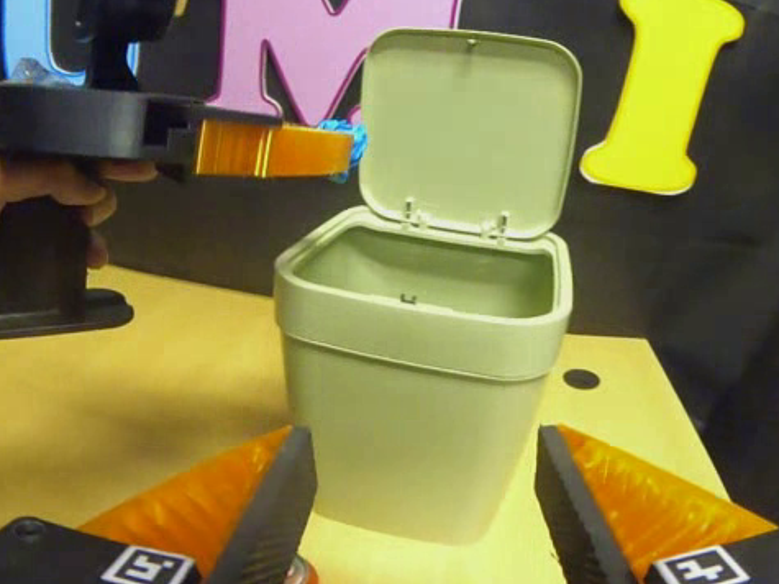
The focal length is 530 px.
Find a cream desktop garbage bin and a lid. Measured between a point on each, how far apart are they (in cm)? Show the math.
Cream desktop garbage bin: at (422, 284), depth ≈ 51.8 cm
Lid: at (466, 92), depth ≈ 43.4 cm
Gap across the image ≈ 19.9 cm
Depth gap = 51.8 - 43.4 = 8.4 cm
Straight-line distance = √(gap across the image² + depth gap²) = √(19.9² + 8.4²) = 21.6 cm
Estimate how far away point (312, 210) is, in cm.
70.1
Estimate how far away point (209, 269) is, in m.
0.786
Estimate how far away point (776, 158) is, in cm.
57.8
